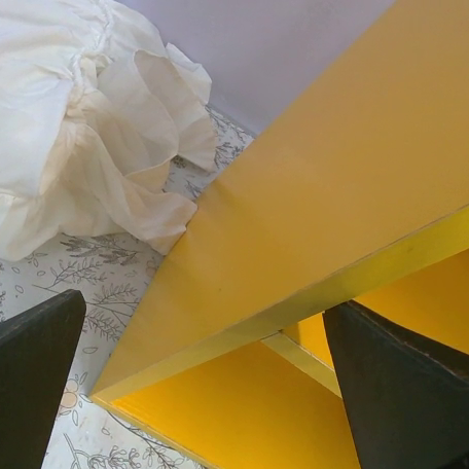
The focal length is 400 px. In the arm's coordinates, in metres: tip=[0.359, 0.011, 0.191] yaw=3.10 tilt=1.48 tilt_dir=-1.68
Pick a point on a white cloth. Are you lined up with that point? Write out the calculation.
White cloth: pixel (36, 118)
Going straight down, the gripper lands at: (56, 399)
Offset right in the image ≈ -0.071 m
Offset up in the image ≈ 0.141 m
Image right, in the arm's axes = (cos(yaw), sin(yaw)) = (cos(3.10), sin(3.10)) = (-0.999, 0.042)
Image up, in the arm's axes = (-sin(yaw), cos(yaw)) = (-0.042, -0.999)
Move = offset right · image right + offset up · image up = -0.071 · (-0.999, 0.042) + 0.141 · (-0.042, -0.999) = (0.065, -0.144) m
Goal = tip + move = (0.359, 0.011) + (0.065, -0.144) = (0.424, -0.133) m
Length of the move = √(0.065² + (-0.144)²) = 0.158 m
Lined up (within 0.02 m)? 0.158 ≥ 0.02, so no
